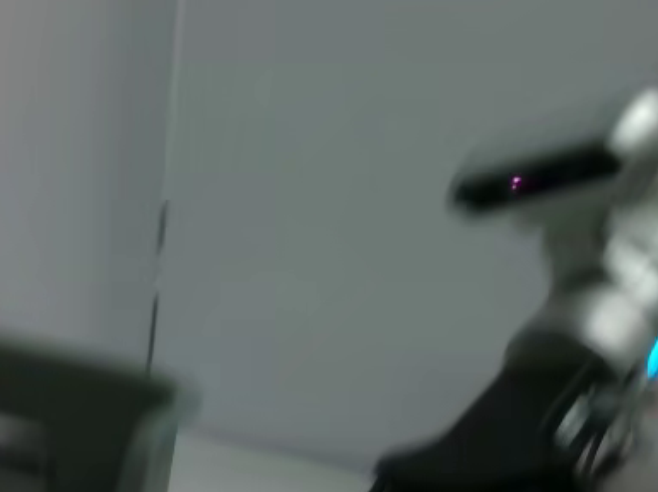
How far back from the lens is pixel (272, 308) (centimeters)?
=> Roughly 90.5 cm from the viewpoint.
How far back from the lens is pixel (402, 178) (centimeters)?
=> Roughly 87.2 cm from the viewpoint.
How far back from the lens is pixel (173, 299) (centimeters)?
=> Roughly 92.3 cm from the viewpoint.
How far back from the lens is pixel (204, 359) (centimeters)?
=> Roughly 92.1 cm from the viewpoint.
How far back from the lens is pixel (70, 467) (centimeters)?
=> Roughly 46.9 cm from the viewpoint.
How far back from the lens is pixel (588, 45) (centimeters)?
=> Roughly 83.2 cm from the viewpoint.
